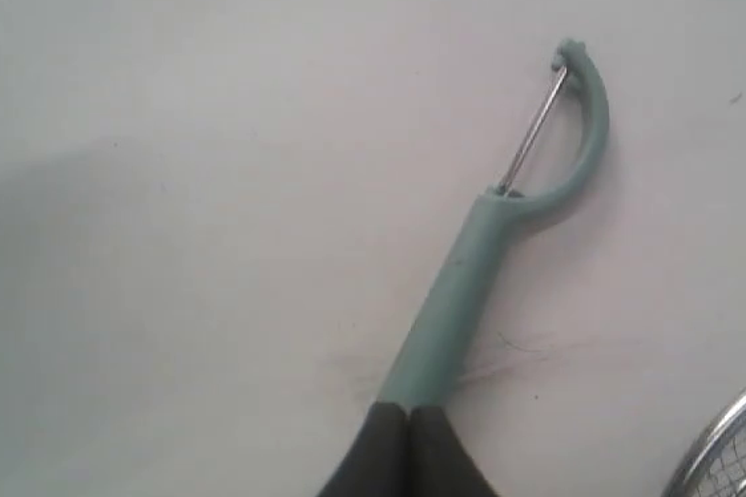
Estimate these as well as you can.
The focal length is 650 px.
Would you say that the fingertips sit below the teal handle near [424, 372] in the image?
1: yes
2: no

1

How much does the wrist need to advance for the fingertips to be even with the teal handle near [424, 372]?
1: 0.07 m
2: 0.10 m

2

